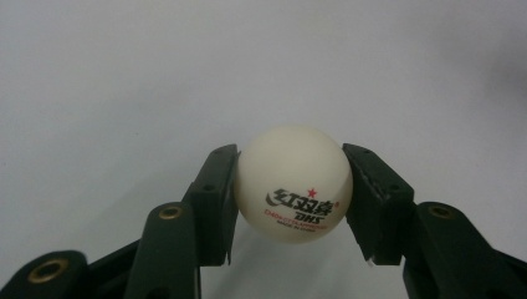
In reality, the white ball is 1.3 in wide.
